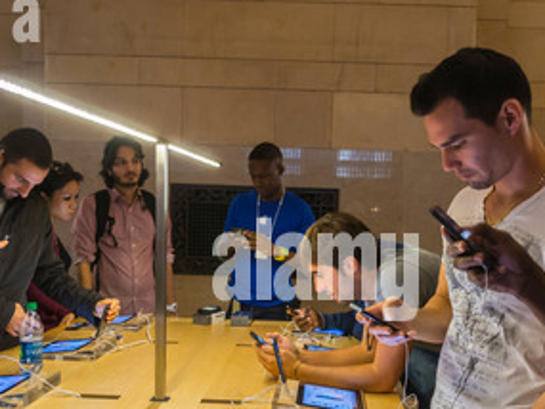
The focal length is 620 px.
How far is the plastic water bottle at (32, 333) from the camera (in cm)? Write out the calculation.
Opposite edges: (31, 302), (31, 372)
True size: about 23.6 cm
Apparent size = 372 - 302 = 70 px
Depth = focal length * true size / apparent size = 620 * 23.6 / 70 = 209.0 cm
